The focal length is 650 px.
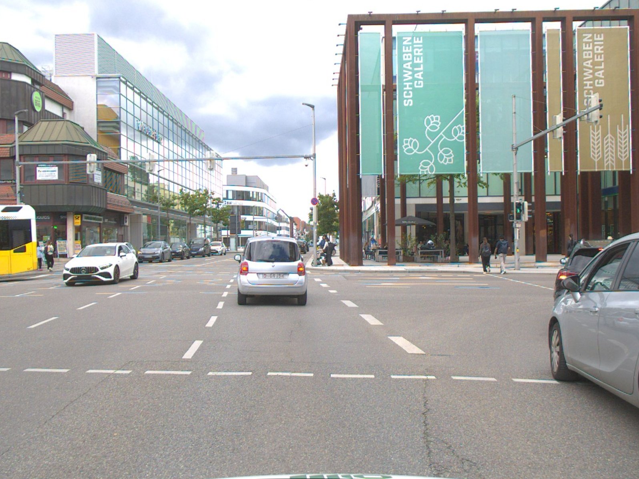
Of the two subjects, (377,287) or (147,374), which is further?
(377,287)

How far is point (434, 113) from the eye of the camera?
3463 centimetres

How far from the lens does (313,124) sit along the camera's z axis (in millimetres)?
35125

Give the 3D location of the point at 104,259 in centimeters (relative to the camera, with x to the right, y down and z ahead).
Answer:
(-776, 71, 2314)

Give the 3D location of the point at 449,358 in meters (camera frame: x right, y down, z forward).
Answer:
(1.68, 1.47, 8.39)

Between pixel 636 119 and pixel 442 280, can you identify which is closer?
pixel 442 280

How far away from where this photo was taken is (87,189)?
4284 centimetres

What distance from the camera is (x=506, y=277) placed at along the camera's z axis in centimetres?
2651

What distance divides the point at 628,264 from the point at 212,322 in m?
7.55

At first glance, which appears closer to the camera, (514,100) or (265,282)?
(265,282)

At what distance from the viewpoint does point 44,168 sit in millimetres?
42210

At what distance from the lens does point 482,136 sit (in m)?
34.7

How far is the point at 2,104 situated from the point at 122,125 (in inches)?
579

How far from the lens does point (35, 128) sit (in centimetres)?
4331

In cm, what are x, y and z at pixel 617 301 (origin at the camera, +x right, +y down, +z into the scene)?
(274, 54, 599)

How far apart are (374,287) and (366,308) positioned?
20.7ft

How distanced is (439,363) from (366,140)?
89.7 ft

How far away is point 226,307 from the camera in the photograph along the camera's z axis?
14291 millimetres

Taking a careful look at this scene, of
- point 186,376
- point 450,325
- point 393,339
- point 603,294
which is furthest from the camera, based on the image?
point 450,325

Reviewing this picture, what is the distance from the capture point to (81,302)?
15.5 m

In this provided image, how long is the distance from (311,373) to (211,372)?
114 cm

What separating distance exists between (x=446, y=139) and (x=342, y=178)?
11.4m

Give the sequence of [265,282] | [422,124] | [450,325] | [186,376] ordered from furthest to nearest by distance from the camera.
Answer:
[422,124], [265,282], [450,325], [186,376]
